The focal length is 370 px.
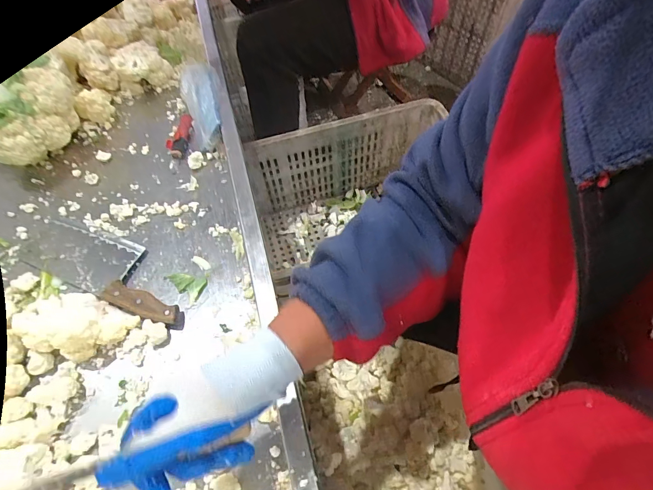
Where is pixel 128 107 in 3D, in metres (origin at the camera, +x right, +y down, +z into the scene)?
(-0.436, -0.303, 0.811)

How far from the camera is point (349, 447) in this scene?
0.588m

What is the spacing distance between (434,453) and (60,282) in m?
0.635

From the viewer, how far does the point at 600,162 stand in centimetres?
16.8

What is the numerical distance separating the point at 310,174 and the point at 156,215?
0.477 metres

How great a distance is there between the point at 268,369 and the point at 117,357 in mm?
330

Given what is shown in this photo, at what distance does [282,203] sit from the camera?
3.592 ft

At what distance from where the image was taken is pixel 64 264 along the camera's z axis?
0.586 m

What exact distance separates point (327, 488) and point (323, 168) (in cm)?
73.3

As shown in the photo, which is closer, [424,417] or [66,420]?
[66,420]

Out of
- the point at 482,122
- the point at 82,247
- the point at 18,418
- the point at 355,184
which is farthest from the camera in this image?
the point at 355,184

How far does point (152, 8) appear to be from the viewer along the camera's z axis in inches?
36.58

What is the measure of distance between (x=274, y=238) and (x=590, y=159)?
0.927 m

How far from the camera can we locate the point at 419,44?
0.975 metres

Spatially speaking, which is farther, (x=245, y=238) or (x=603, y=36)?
(x=245, y=238)

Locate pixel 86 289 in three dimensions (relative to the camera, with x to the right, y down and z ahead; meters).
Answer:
(-0.365, 0.067, 0.560)

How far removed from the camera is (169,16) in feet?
3.124

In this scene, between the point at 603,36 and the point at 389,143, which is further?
the point at 389,143

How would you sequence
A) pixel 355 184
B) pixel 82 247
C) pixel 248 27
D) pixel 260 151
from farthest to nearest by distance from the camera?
pixel 355 184 > pixel 260 151 > pixel 248 27 > pixel 82 247

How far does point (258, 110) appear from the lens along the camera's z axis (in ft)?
3.479

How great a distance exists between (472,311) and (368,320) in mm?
82

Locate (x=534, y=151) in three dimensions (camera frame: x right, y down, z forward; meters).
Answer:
(0.123, -0.055, 0.217)

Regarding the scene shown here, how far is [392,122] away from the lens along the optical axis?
0.939 meters
